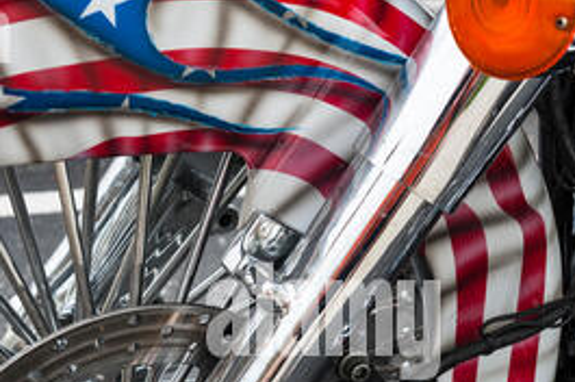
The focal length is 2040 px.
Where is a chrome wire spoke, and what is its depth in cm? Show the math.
Pixel: (74, 244)
Edges: (59, 163), (87, 315)
Size in pixels = sqrt((87 - 59)**2 + (315 - 163)**2) = 155 px
True size ~ 11.5 cm
Depth = focal length * true size / size in pixels = 2040 * 11.5 / 155 = 151.4 cm
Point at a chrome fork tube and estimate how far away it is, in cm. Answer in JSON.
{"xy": [341, 257], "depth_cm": 143.8}
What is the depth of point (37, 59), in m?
1.383
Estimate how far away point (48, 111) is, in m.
1.410
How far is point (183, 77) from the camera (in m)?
1.428
